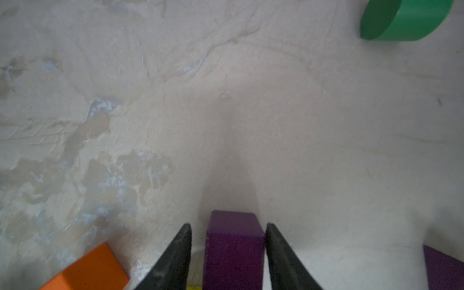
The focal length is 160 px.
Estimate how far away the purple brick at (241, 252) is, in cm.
7.7
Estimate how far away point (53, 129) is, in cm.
11.2
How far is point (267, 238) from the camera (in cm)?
9.5
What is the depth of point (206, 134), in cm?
11.3
